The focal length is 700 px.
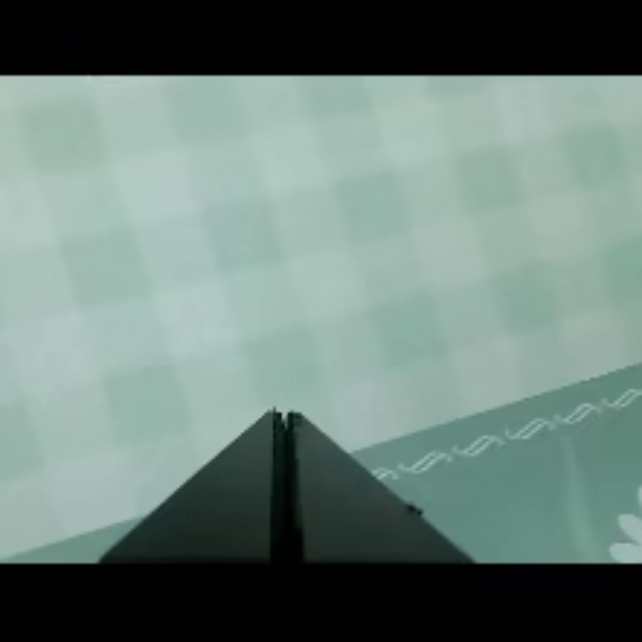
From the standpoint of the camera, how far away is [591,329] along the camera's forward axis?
442 mm

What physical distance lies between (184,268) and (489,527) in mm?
234

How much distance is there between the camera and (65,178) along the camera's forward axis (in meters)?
0.370

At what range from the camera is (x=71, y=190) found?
37.0 centimetres

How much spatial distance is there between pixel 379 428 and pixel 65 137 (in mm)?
236

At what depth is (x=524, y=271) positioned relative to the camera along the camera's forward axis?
0.434 m

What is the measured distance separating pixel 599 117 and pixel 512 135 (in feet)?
0.212

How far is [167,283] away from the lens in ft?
1.245

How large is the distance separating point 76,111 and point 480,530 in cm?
33.0

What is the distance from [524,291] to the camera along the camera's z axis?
0.433 metres

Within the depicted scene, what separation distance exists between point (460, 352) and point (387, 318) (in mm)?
50

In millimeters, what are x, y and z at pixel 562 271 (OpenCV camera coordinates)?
(150, -31, 441)

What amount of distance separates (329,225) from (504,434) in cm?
16.3

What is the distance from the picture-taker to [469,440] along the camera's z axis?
0.416m

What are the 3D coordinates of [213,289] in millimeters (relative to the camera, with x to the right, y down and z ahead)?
(-60, -18, 386)

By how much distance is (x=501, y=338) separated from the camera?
0.427 metres

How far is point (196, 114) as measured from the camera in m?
0.390

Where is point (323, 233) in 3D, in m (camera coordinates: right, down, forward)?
(0.002, -0.050, 0.405)
